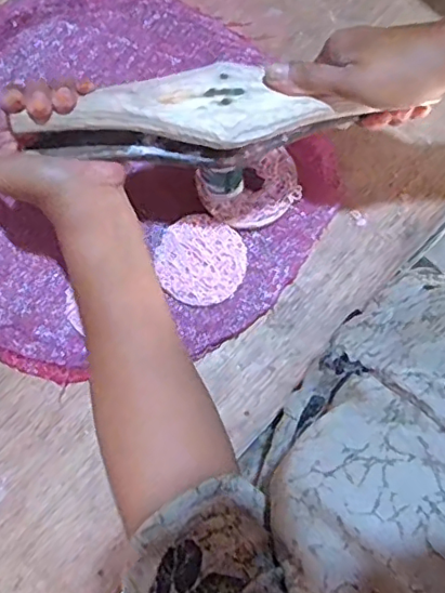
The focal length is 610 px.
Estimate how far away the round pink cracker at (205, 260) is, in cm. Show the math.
Edges: (152, 260), (247, 260)
Actual size ≈ 8.0 cm
Size in the image = 247 − 152 = 95 px
Distance from the camera = focal length × actual size / size in the image = 610 × 8.0 / 95 = 51.4 cm
